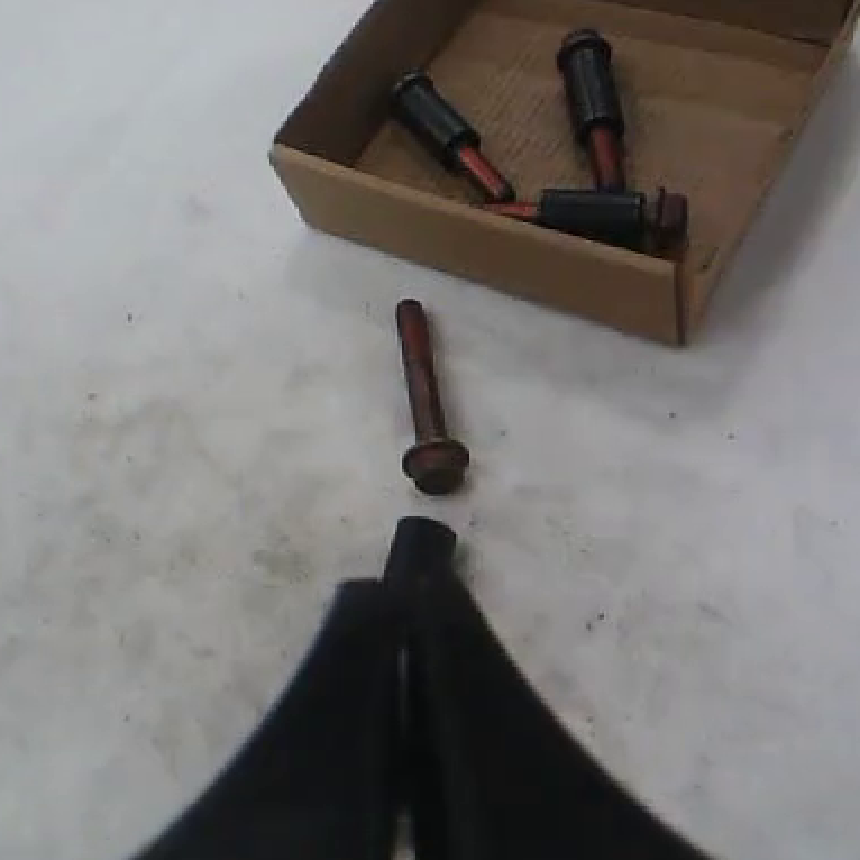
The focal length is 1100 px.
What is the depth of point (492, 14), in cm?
45.6
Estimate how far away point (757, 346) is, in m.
0.341
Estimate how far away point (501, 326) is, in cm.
36.7
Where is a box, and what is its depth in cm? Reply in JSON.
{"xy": [465, 241], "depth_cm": 35.9}
